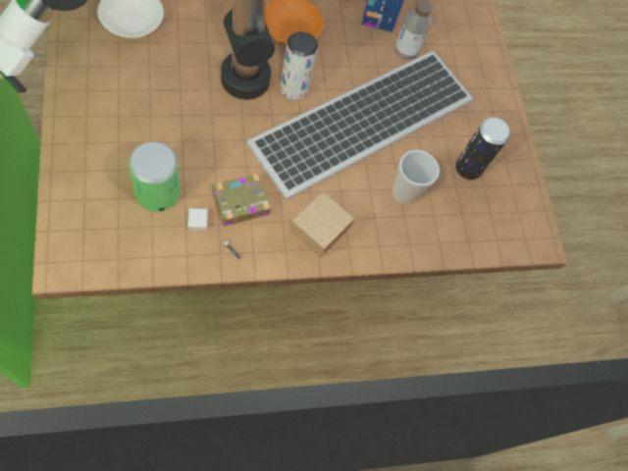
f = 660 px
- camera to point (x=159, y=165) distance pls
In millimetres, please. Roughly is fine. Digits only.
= 1018
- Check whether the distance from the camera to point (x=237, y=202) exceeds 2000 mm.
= No.
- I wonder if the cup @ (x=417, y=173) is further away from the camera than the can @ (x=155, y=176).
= Yes.
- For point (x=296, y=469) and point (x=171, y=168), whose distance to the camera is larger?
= point (x=296, y=469)
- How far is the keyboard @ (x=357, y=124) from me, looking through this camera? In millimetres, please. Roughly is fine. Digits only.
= 1215
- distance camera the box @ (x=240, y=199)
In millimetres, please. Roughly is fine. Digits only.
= 1107
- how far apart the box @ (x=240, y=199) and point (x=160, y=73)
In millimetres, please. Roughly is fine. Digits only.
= 308
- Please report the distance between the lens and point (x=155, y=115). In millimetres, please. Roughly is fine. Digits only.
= 1180
